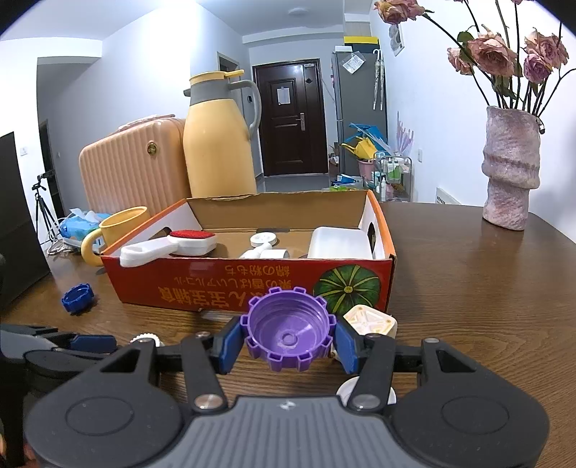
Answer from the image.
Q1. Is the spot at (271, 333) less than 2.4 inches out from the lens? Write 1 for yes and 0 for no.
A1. 0

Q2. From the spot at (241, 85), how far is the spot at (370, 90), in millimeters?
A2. 2622 millimeters.

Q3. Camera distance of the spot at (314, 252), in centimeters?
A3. 25.8 centimeters.

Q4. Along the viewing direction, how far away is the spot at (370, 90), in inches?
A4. 93.3 inches.

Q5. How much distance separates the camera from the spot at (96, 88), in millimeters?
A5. 2209 millimeters.

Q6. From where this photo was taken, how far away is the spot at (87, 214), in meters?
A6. 0.452 meters.

